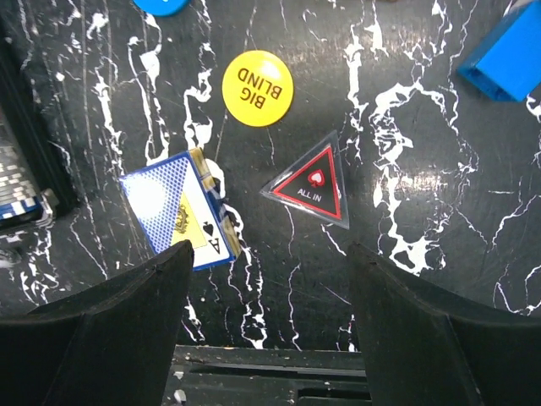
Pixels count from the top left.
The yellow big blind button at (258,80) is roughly 5.0 centimeters across.
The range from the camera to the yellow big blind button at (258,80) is 22.6 centimeters.
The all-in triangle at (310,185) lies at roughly 23.9 centimeters from the camera.
